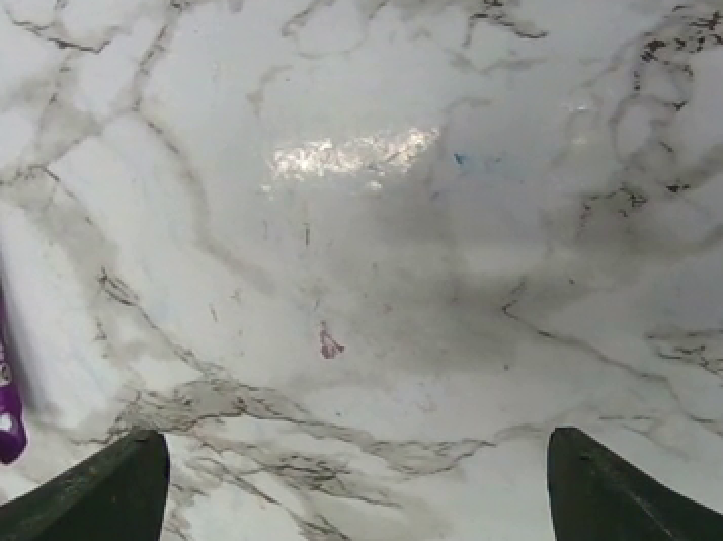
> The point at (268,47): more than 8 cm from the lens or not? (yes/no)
Yes.
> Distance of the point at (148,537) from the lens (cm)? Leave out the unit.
13.5
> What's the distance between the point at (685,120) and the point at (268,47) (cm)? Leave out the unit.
8.6
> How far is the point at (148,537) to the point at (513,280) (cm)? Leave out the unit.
9.1
